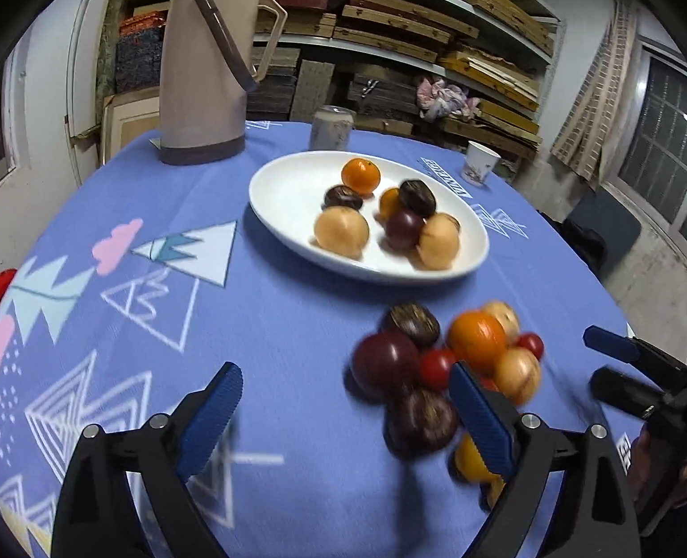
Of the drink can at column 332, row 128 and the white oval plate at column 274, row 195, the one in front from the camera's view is the white oval plate.
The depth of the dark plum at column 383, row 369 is 0.138 metres.
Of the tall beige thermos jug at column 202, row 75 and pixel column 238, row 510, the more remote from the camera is the tall beige thermos jug at column 202, row 75.
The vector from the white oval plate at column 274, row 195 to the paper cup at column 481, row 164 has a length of 0.433 metres.
